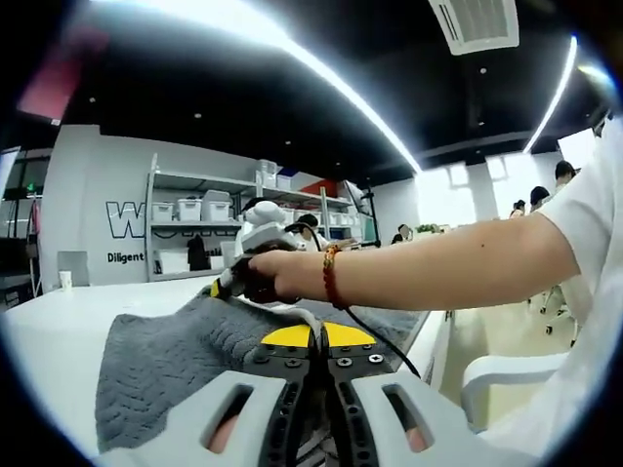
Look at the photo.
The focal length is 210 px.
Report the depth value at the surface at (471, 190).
About 4.244 m

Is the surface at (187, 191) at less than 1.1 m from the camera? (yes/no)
No

